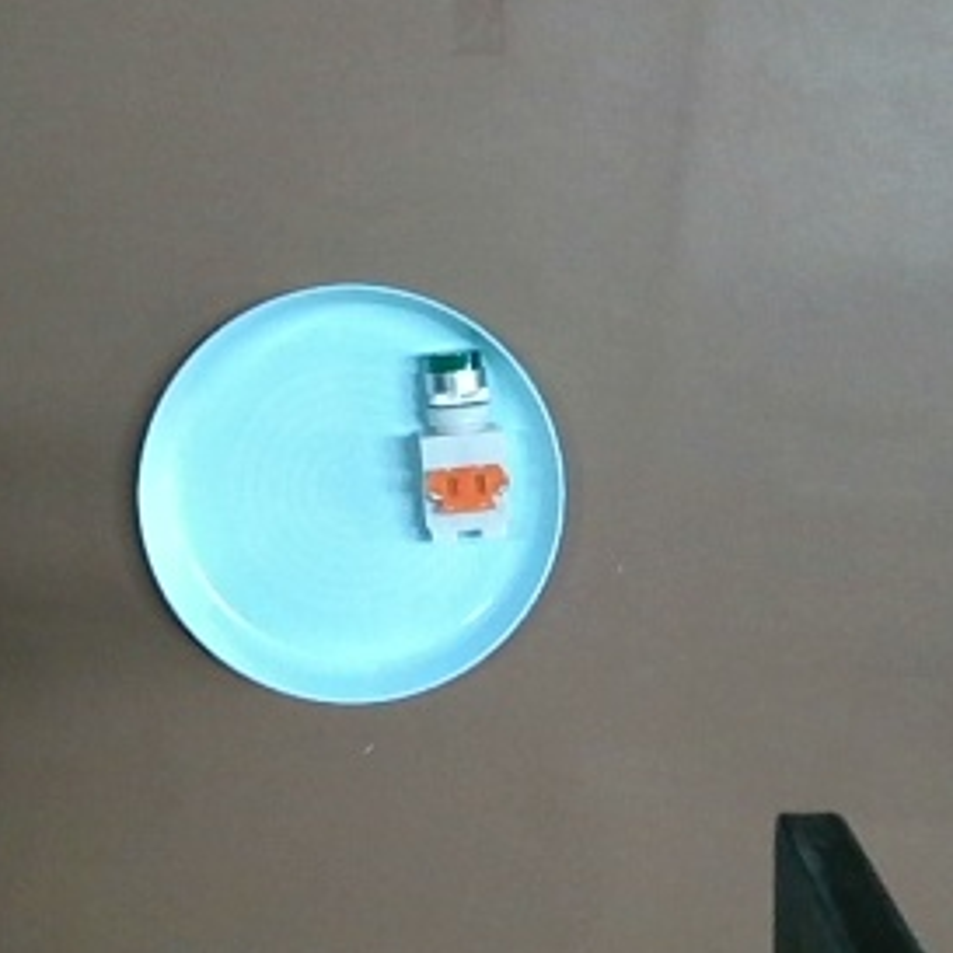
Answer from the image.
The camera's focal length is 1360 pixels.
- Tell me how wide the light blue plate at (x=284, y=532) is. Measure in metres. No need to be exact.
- 0.18 metres
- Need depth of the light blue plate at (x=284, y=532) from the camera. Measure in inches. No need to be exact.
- 24 inches
